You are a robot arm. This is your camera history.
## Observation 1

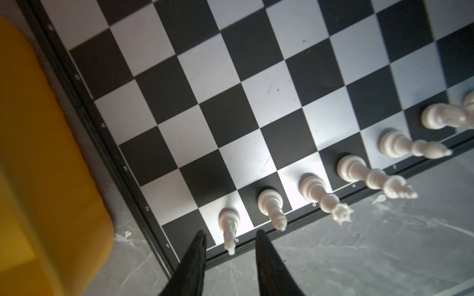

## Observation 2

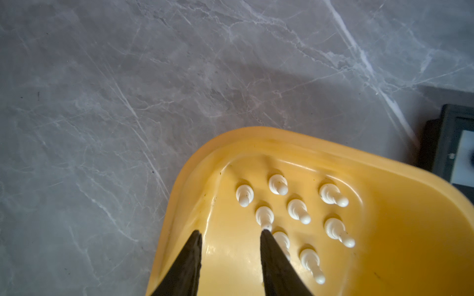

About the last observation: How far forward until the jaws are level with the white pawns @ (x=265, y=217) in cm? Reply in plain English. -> Close to 3.9 centimetres.
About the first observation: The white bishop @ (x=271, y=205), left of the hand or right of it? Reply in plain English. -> It's right for the white bishop @ (x=271, y=205).
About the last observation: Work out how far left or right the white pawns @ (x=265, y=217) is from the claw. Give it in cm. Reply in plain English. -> Maybe 3.0 centimetres right.
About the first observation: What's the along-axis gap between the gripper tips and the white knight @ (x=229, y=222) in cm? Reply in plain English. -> About 2.6 centimetres.
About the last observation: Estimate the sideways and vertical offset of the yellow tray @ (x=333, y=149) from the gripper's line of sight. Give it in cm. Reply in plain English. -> The move is 5.1 centimetres right and 4.9 centimetres up.
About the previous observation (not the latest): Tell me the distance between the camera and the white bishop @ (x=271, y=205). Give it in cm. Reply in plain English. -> Estimated at 12.3 centimetres.
